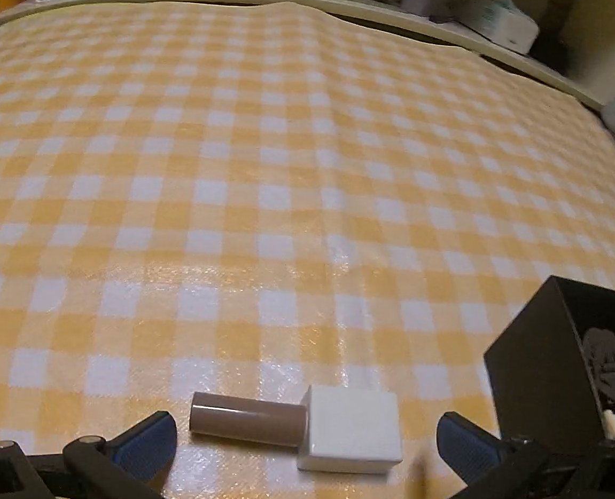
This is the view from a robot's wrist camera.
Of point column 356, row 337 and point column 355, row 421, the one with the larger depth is point column 356, row 337.
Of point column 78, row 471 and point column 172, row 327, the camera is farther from point column 172, row 327.
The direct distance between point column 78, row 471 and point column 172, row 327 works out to 106 mm.
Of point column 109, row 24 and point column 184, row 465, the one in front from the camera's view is point column 184, row 465.
